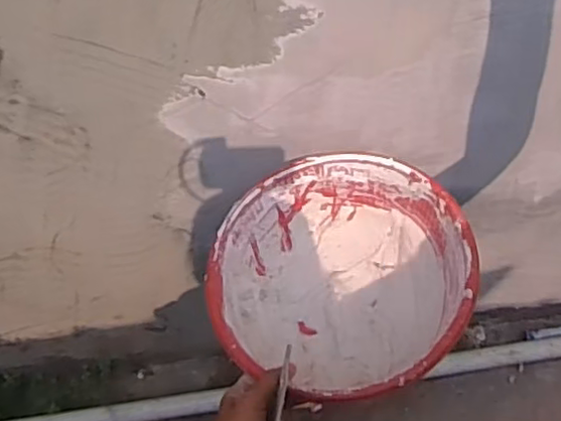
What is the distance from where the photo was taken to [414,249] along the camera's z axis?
71.2 centimetres

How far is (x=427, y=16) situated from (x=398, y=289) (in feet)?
0.93

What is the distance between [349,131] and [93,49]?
0.961 feet

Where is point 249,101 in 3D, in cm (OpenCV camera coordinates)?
(-3.2, -11.6, 71.2)

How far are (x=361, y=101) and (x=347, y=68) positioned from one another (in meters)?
0.06

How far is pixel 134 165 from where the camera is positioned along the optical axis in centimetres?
80.5

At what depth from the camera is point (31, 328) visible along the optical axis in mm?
1311

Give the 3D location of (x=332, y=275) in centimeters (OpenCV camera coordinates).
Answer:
(6.0, 7.3, 73.6)

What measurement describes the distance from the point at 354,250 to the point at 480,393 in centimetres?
92.6

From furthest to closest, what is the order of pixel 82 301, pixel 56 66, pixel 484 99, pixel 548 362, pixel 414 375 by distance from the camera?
pixel 548 362
pixel 82 301
pixel 484 99
pixel 56 66
pixel 414 375

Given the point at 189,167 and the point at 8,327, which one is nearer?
the point at 189,167

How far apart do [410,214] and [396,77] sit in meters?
0.15

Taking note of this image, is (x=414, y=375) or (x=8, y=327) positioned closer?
(x=414, y=375)

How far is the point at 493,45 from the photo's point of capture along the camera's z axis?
2.131ft

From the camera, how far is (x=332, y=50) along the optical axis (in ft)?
2.14

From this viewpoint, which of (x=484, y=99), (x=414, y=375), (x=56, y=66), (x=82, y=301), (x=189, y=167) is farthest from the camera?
(x=82, y=301)

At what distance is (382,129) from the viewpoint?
0.78 meters

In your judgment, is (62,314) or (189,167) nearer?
(189,167)

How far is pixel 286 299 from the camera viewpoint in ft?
2.38

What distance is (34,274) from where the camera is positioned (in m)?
1.06

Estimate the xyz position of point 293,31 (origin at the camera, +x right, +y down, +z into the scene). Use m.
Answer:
(0.013, -0.166, 0.623)

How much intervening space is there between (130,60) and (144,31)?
1.69 inches

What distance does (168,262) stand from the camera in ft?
3.50
